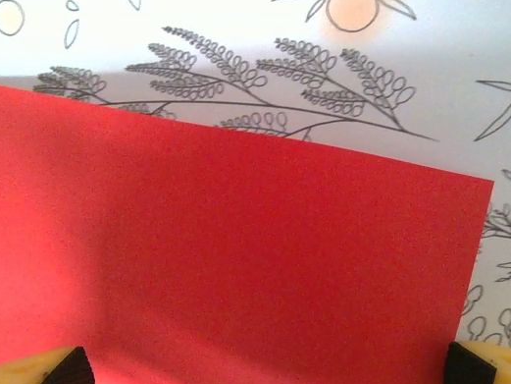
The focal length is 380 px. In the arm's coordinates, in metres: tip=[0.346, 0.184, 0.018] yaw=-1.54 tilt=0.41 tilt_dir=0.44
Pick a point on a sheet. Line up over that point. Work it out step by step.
Sheet: pixel (210, 257)
Going straight down, the gripper lands at: (271, 353)
Gap right in the picture ~ -0.015 m
Gap up in the picture ~ 0.025 m
Picture right, in the arm's axes = (cos(yaw), sin(yaw)) = (cos(-1.54), sin(-1.54)) = (0.031, -1.000)
Picture up, in the arm's axes = (-sin(yaw), cos(yaw)) = (1.000, 0.031)
Move = gap right * picture right + gap up * picture up = -0.015 * (0.031, -1.000) + 0.025 * (1.000, 0.031) = (0.025, 0.016) m
New position = tip + move = (0.346, 0.184) + (0.025, 0.016) = (0.371, 0.200) m
Length of the move = sqrt(0.025**2 + 0.016**2) = 0.030 m
Lined up to begin with (within 0.02 m)? 0.030 >= 0.02, so no
